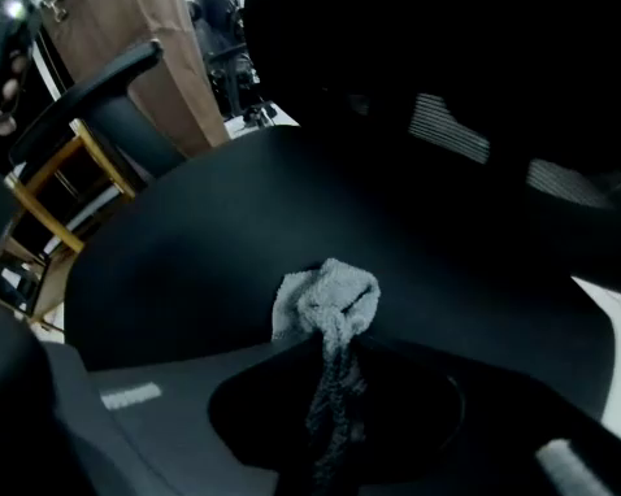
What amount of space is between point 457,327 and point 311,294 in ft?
0.297

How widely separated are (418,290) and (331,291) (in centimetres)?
5.5

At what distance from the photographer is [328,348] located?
3.75 inches

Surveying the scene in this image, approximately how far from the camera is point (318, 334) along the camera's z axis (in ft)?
0.317

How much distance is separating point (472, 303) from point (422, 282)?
36 mm

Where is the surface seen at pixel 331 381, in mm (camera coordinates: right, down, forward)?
(9, 73, 97)

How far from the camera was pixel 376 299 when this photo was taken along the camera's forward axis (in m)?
0.113

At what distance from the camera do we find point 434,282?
11.1 cm

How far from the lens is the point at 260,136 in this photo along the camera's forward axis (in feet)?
0.863

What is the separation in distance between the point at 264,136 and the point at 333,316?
26.3cm

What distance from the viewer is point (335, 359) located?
3.85 inches

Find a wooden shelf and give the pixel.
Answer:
[38,214]

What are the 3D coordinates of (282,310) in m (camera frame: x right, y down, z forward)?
(-0.019, 0.041, 0.128)

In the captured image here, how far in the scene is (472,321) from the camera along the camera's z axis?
0.091m

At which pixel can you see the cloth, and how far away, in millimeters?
[328,299], 112 millimeters

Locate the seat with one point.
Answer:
[226, 227]

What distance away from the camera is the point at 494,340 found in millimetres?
81
